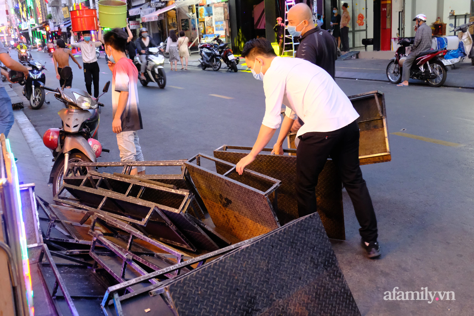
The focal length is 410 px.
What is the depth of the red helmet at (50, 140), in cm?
488.7
